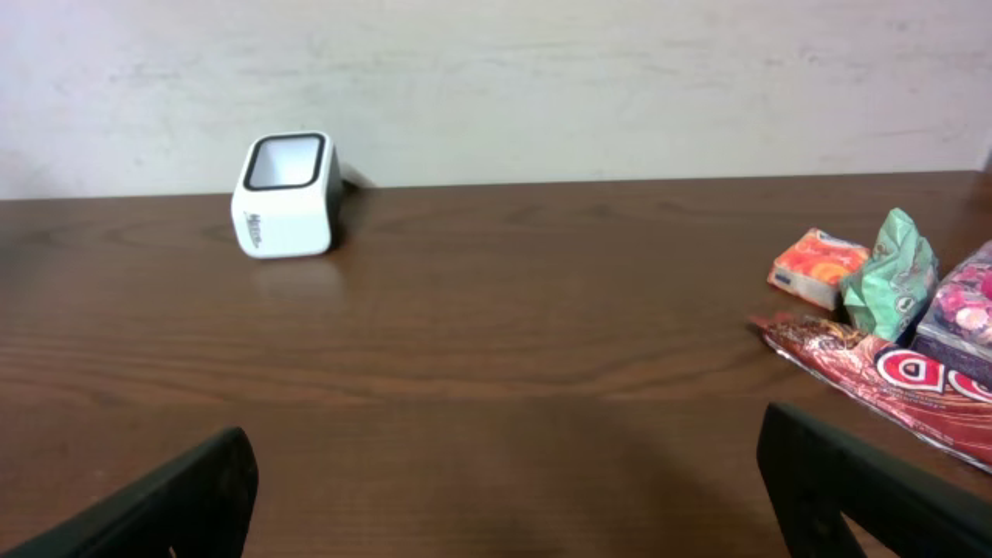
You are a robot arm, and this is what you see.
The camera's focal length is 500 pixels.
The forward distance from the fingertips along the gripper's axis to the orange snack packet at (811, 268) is 28 cm.
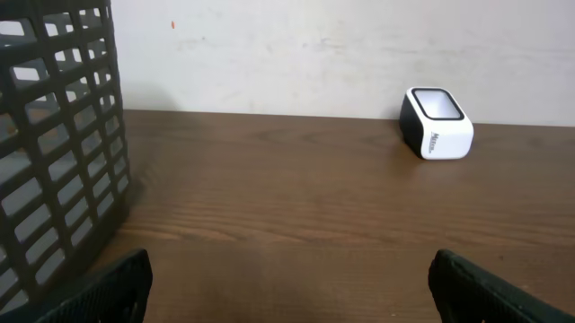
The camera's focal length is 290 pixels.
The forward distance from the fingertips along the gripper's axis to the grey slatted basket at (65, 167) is 12 cm.
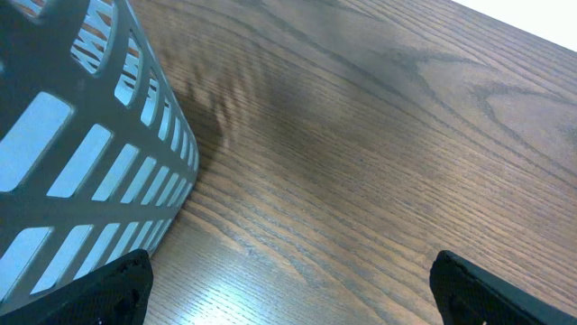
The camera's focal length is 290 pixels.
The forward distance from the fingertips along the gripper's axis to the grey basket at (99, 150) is 2 cm.
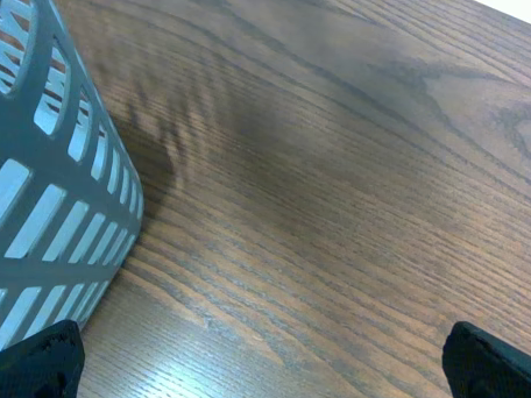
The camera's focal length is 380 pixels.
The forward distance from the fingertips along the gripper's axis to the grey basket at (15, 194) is 2 cm.
